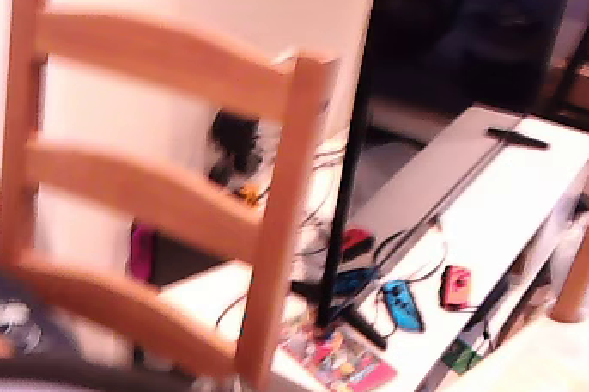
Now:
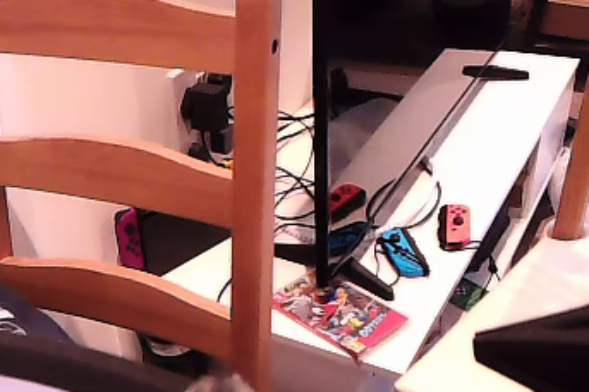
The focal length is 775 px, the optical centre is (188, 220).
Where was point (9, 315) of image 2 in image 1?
[26, 309]
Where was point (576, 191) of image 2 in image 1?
[580, 278]
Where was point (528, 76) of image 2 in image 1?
[548, 147]
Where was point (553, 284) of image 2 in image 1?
[545, 365]
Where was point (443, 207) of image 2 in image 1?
[448, 267]
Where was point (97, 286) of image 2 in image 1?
[109, 300]
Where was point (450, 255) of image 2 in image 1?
[448, 315]
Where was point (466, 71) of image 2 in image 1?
[489, 133]
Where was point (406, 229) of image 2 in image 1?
[408, 283]
